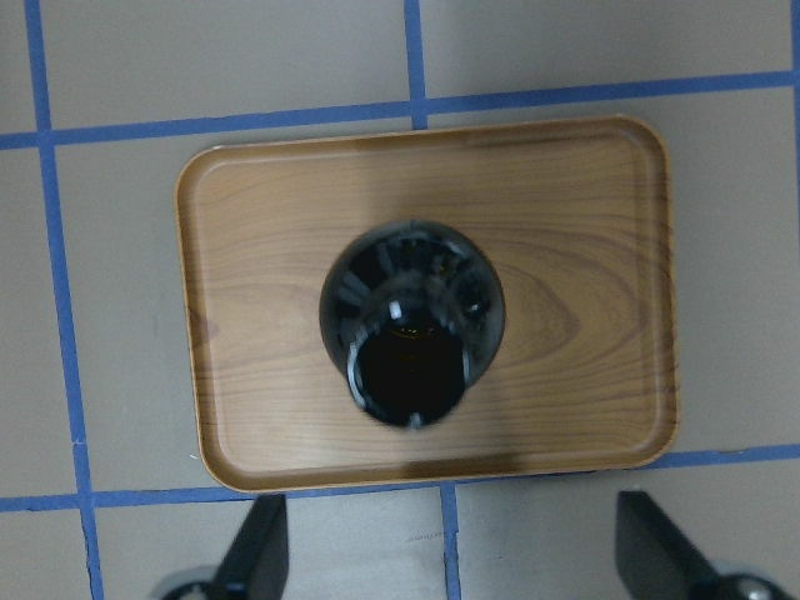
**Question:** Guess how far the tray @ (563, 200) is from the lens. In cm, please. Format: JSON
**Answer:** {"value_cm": 37.0}

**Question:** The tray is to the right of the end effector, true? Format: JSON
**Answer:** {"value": true}

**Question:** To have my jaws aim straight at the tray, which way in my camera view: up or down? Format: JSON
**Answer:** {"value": "up"}

